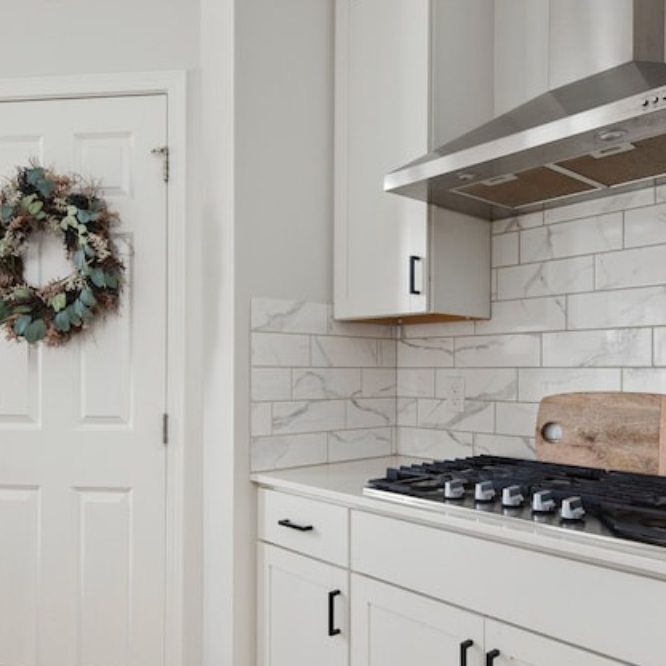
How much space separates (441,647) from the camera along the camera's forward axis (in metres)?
1.52

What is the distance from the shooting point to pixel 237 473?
2056 mm

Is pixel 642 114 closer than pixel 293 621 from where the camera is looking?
Yes

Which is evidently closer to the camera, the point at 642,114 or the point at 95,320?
the point at 642,114

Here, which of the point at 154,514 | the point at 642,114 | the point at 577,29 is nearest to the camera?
the point at 642,114

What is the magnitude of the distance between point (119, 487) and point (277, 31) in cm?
155

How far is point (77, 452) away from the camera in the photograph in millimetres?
2234

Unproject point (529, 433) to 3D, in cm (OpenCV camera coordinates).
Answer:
(61, 31, 215)

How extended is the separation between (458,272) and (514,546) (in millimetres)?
1014

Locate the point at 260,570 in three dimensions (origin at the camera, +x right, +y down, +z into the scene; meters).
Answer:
(-0.22, 0.72, 2.07)

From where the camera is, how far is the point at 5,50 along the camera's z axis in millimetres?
2330

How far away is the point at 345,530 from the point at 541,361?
32.4 inches

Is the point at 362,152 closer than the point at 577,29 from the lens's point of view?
No

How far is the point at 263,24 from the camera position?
221 cm

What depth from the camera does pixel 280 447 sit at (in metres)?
2.16

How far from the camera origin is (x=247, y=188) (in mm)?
2139

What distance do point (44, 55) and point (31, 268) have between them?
713 mm

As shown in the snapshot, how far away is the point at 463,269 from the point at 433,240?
17 centimetres

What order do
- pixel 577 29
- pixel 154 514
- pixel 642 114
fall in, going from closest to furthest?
pixel 642 114
pixel 577 29
pixel 154 514

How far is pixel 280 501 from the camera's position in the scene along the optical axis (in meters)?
1.99

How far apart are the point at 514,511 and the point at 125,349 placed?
136 centimetres

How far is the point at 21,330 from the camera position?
7.12 ft

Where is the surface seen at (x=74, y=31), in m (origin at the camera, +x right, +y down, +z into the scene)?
(-0.86, -0.99, 2.32)
